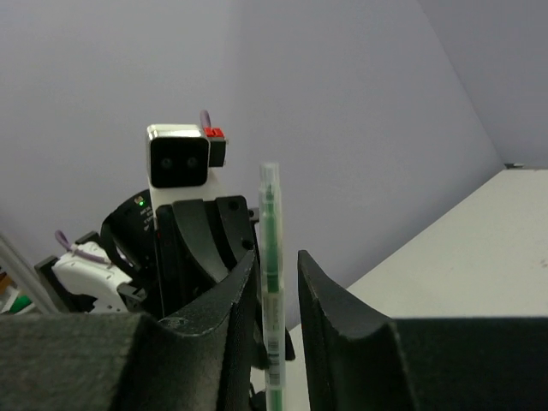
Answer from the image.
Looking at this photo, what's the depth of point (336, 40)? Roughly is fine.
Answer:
75 cm
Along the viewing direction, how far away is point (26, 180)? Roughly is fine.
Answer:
68 cm
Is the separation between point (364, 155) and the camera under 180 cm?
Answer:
Yes
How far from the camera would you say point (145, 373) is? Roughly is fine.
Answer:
4 cm
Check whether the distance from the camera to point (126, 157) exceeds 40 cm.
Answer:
Yes
